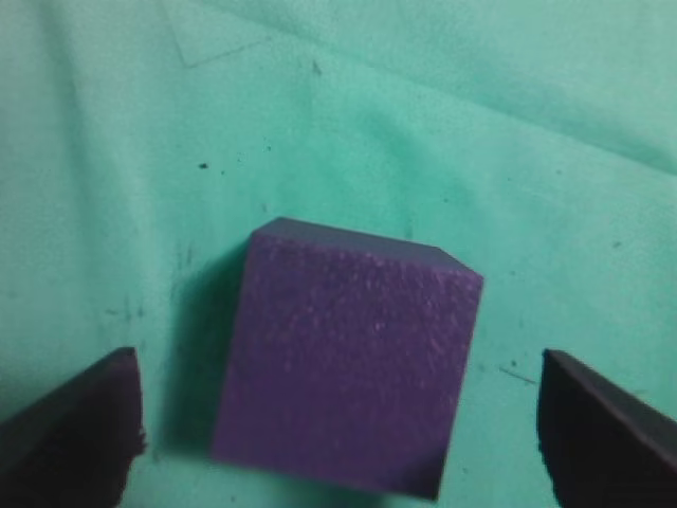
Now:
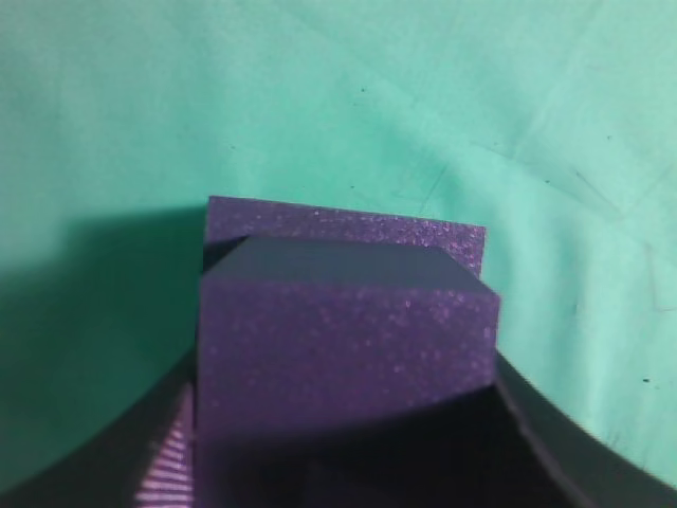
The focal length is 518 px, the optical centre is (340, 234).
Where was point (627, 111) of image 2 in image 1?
out of view
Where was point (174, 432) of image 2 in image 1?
on the gripper
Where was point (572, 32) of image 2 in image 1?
out of view
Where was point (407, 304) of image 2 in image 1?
moved
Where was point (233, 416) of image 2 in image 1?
moved
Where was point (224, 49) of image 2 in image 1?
out of view
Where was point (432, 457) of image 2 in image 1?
moved
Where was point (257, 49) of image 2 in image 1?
out of view
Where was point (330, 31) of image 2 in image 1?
out of view
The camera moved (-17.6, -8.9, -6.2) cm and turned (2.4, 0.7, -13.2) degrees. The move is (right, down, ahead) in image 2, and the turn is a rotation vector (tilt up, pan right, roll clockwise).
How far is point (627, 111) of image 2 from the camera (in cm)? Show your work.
Same point in image 1: out of view, so can't triangulate
Depth by eye ≈ 23.4 cm
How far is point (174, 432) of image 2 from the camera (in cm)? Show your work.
Same point in image 1: it moves with the camera, so can't triangulate
Depth by eye ≈ 8.6 cm
